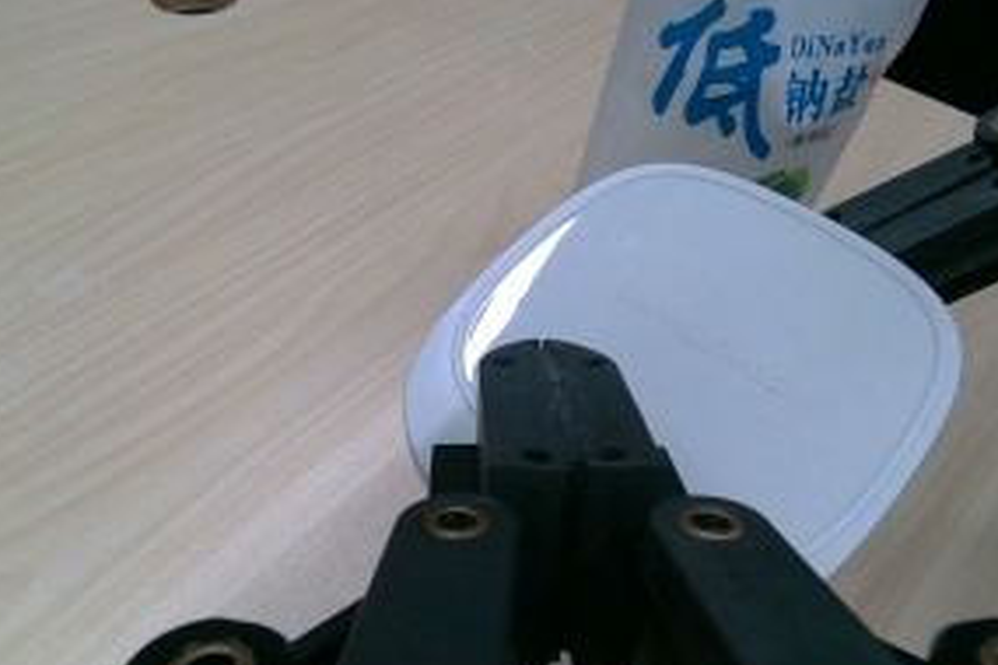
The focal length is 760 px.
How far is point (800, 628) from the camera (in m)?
0.06
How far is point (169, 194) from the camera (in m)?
0.33
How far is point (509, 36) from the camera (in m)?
0.44
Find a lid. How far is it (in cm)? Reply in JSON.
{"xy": [775, 334], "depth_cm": 12.1}
